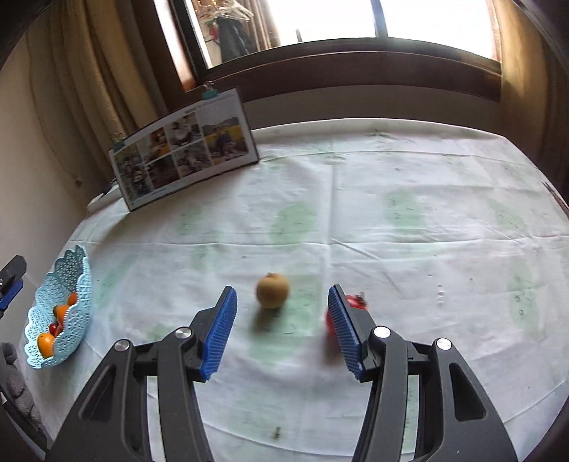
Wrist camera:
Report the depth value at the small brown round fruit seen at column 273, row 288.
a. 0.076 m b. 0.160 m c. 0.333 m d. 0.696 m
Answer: b
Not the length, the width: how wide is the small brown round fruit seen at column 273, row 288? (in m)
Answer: 0.025 m
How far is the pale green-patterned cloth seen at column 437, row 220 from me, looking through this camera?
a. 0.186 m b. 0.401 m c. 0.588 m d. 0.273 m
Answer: a
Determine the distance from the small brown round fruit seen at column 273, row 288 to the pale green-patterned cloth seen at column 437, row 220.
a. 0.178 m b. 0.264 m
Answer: a
